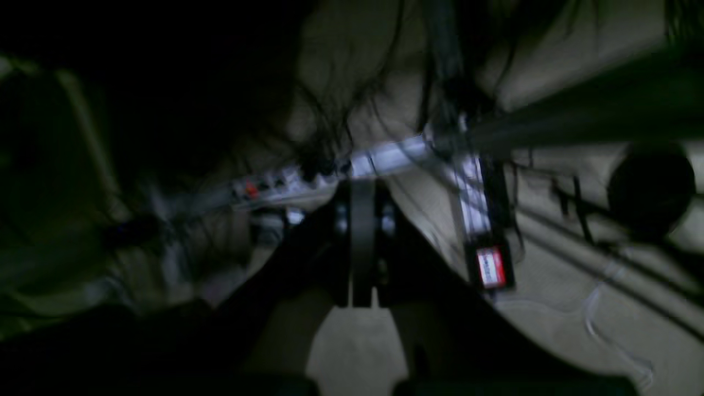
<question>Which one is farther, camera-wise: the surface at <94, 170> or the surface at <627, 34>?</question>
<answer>The surface at <94, 170>.</answer>
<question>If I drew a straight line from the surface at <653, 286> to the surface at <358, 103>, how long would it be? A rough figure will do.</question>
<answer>343 millimetres.</answer>
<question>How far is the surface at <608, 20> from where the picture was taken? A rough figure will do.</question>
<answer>271 millimetres.</answer>
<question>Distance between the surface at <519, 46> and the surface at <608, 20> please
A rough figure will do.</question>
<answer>77 millimetres.</answer>
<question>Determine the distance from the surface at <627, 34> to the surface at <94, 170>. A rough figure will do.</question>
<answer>628 millimetres.</answer>
